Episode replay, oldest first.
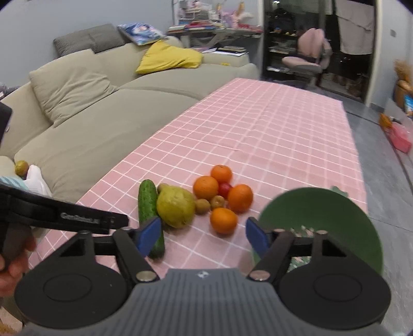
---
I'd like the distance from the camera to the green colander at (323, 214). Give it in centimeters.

26.3

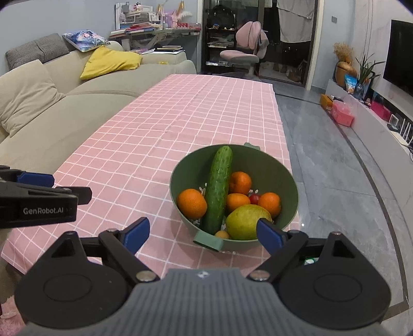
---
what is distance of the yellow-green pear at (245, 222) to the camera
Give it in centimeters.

24.9

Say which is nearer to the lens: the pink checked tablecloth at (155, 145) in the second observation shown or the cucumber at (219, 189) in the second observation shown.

cucumber

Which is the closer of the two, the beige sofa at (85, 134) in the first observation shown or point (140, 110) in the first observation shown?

beige sofa at (85, 134) in the first observation shown

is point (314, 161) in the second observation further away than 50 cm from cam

yes

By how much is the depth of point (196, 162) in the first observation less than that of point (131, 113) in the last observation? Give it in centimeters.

19.3

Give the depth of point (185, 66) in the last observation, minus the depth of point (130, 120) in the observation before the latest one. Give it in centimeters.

81.9

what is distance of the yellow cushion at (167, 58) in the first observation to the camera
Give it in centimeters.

116.1

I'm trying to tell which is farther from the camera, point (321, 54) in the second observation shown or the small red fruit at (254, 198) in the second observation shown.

point (321, 54) in the second observation shown

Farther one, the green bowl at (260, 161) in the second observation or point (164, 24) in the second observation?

point (164, 24) in the second observation

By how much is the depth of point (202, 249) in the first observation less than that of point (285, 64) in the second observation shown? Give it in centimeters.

285.4

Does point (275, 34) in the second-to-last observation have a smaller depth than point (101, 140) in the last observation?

no

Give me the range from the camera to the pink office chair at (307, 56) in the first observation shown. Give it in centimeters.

174.6

